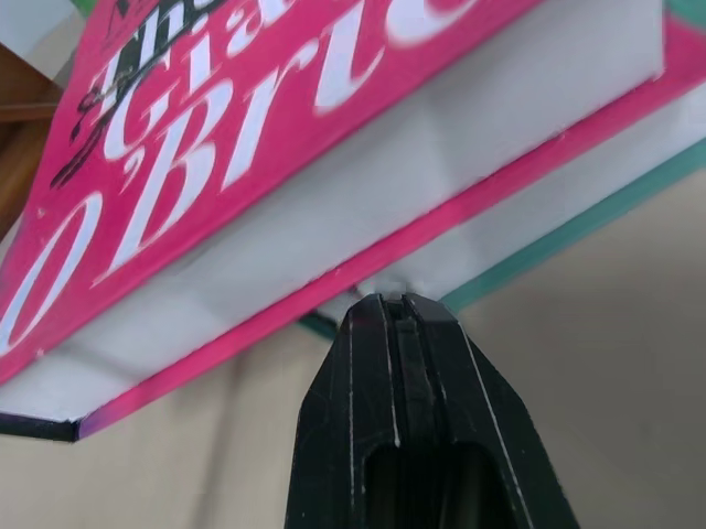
Report the depth value at the surface at column 239, row 165. Round it.

8 cm

What's the camera's distance to the surface at column 213, row 436? Round it.

14 cm

The surface at column 495, row 84 closer than the surface at column 624, row 295? Reply YES or NO.

YES

Which of the surface at column 502, row 20 or the surface at column 275, row 23 is the shorter distance from the camera?

The surface at column 502, row 20

Is the separation between the surface at column 104, row 226 and the camera under 20 cm? Reply YES or NO.

YES

